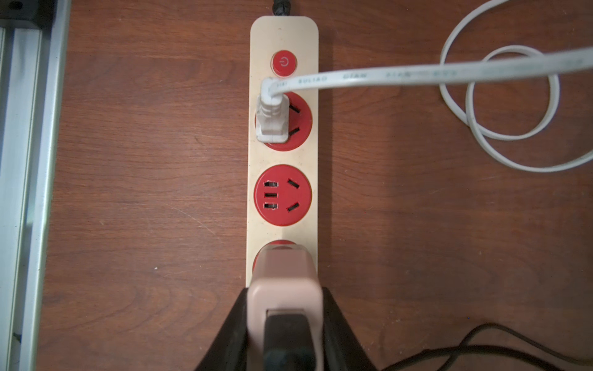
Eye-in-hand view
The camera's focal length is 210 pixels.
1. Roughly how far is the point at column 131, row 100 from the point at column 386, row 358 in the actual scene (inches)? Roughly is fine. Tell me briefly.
The point at column 131, row 100 and the point at column 386, row 358 are 11 in apart.
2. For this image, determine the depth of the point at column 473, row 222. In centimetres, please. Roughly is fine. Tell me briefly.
The point at column 473, row 222 sits 16 cm from the camera.
